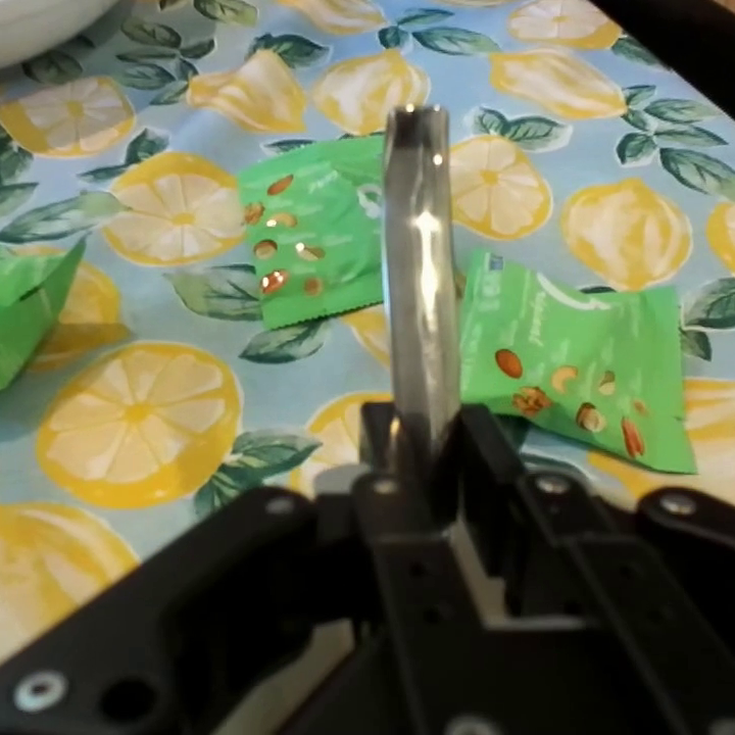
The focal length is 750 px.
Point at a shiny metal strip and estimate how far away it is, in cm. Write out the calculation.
Location: (421, 246)
Opposite edges: (383, 282), (453, 279)
Size in pixels = sqrt((453 - 383)^2 + (282 - 279)^2) = 70 px
Physical size: about 1.5 cm
Distance from the camera = focal length * physical size / size in pixels = 750 * 1.5 / 70 = 16.1 cm
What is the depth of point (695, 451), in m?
0.281
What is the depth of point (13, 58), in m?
0.419
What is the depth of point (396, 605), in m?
0.090
